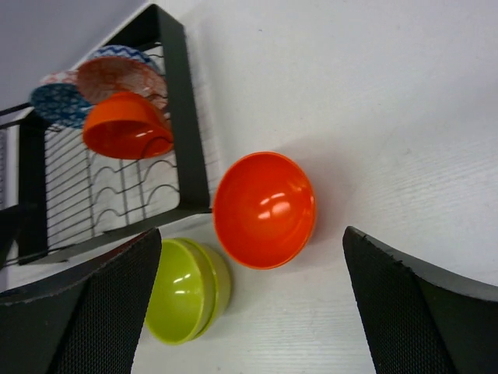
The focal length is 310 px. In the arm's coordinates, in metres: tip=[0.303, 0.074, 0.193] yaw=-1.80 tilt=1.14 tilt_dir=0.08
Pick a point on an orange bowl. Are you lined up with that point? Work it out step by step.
Orange bowl: pixel (265, 206)
Going straight down, the gripper lands at: (357, 236)
Error right in the image ~ -0.082 m
Error up in the image ~ 0.032 m
Image right, in the arm's axes = (cos(yaw), sin(yaw)) = (cos(-1.80), sin(-1.80)) = (-0.227, -0.974)
Image up, in the arm's axes = (-sin(yaw), cos(yaw)) = (0.974, -0.227)
Move = error right * image right + error up * image up = -0.082 * (-0.227, -0.974) + 0.032 * (0.974, -0.227) = (0.050, 0.073) m
Goal = tip + move = (0.303, 0.074) + (0.050, 0.073) = (0.353, 0.147) m
Distance to move = sqrt(0.050**2 + 0.073**2) = 0.088 m
Lined up (within 0.02 m)? 0.088 >= 0.02, so no
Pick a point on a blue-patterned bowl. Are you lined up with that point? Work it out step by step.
Blue-patterned bowl: pixel (110, 51)
Going straight down, the gripper lands at: (357, 236)
Error right in the image ~ -0.251 m
Error up in the image ~ 0.225 m
Image right, in the arm's axes = (cos(yaw), sin(yaw)) = (cos(-1.80), sin(-1.80)) = (-0.227, -0.974)
Image up, in the arm's axes = (-sin(yaw), cos(yaw)) = (0.974, -0.227)
Move = error right * image right + error up * image up = -0.251 * (-0.227, -0.974) + 0.225 * (0.974, -0.227) = (0.276, 0.193) m
Goal = tip + move = (0.303, 0.074) + (0.276, 0.193) = (0.579, 0.267) m
Distance to move = sqrt(0.276**2 + 0.193**2) = 0.337 m
Lined up (within 0.02 m)? 0.337 >= 0.02, so no
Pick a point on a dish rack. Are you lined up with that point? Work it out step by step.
Dish rack: pixel (96, 200)
Going straight down, the gripper lands at: (357, 236)
Error right in the image ~ -0.413 m
Error up in the image ~ 0.063 m
Image right, in the arm's axes = (cos(yaw), sin(yaw)) = (cos(-1.80), sin(-1.80)) = (-0.227, -0.974)
Image up, in the arm's axes = (-sin(yaw), cos(yaw)) = (0.974, -0.227)
Move = error right * image right + error up * image up = -0.413 * (-0.227, -0.974) + 0.063 * (0.974, -0.227) = (0.155, 0.388) m
Goal = tip + move = (0.303, 0.074) + (0.155, 0.388) = (0.458, 0.462) m
Distance to move = sqrt(0.155**2 + 0.388**2) = 0.418 m
Lined up (within 0.02 m)? 0.418 >= 0.02, so no
